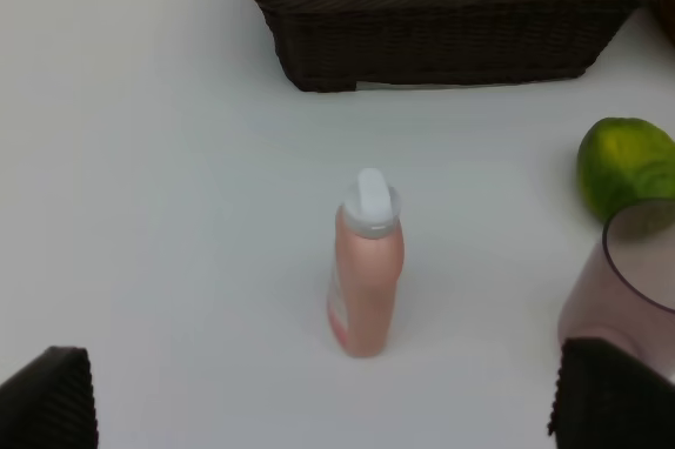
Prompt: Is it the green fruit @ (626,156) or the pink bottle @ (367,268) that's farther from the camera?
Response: the green fruit

